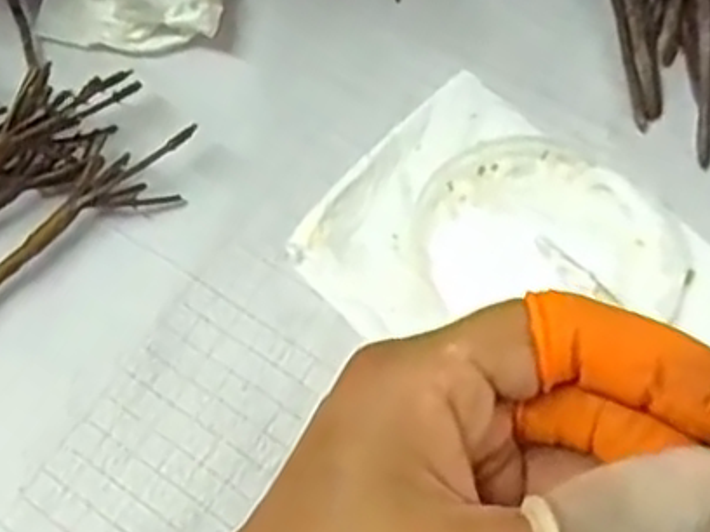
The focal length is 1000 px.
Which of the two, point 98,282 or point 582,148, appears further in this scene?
point 582,148

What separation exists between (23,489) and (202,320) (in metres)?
0.078

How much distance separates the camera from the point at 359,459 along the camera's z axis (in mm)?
204

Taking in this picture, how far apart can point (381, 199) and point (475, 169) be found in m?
0.037

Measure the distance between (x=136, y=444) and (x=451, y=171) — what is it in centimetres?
14.7

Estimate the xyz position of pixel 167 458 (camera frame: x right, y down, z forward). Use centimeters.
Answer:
(-6.0, 6.1, 31.7)

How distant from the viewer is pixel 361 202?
354 mm

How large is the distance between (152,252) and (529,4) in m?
0.185

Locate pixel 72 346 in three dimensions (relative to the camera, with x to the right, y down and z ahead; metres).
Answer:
(-0.094, 0.027, 0.325)

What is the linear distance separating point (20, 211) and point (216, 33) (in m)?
0.104

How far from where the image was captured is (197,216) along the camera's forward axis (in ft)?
1.147

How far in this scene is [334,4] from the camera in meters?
0.399

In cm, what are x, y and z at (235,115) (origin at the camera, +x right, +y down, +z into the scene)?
(-4.5, -5.7, 37.1)

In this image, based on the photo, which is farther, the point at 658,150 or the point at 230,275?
the point at 658,150

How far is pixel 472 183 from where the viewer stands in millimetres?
365

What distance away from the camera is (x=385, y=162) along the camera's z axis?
14.32 inches

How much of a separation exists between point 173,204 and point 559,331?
0.176 metres

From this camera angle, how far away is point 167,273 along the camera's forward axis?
0.338m

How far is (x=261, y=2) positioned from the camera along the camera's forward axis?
0.397 meters

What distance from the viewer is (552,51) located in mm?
396
